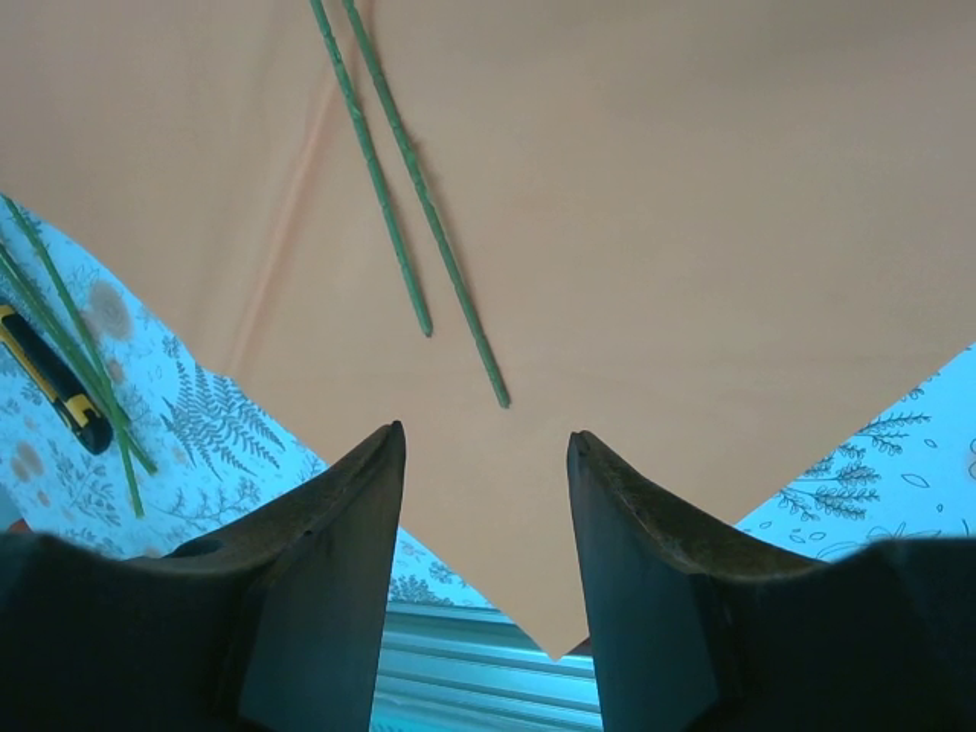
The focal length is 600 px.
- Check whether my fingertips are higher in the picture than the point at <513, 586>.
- Yes.
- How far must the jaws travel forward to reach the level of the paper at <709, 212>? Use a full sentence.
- Along the tool axis, the paper at <709, 212> sits beyond the tool tip by 11.5 cm.
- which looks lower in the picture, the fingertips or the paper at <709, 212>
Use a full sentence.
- The fingertips are lower in the picture.
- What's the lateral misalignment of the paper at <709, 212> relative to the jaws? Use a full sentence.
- Measured sideways from the fingers, the position of the paper at <709, 212> is 8.7 cm to the right.
